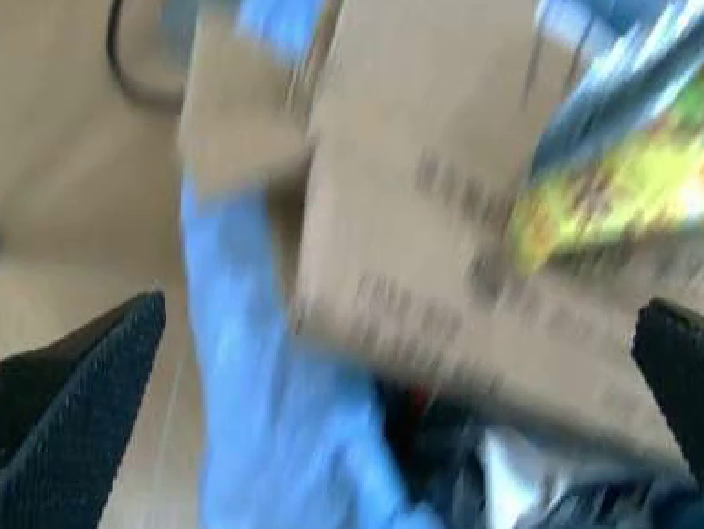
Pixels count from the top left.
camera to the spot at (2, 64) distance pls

55.8cm

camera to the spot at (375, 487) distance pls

16.4cm

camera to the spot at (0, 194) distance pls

50.0cm

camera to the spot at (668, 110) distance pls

19.6cm

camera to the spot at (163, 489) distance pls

40.7cm

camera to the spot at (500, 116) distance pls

19.3cm

